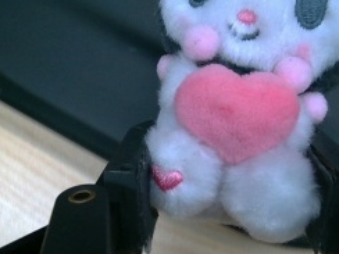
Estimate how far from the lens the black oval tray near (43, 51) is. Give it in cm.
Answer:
17.5 cm, roughly.
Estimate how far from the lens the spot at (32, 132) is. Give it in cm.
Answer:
16.9 cm, roughly.
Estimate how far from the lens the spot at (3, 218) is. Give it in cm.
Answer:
16.1 cm, roughly.
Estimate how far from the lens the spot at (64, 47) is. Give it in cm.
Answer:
17.5 cm, roughly.
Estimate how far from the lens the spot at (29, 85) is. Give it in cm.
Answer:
17.2 cm, roughly.
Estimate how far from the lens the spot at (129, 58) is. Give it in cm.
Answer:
17.1 cm, roughly.
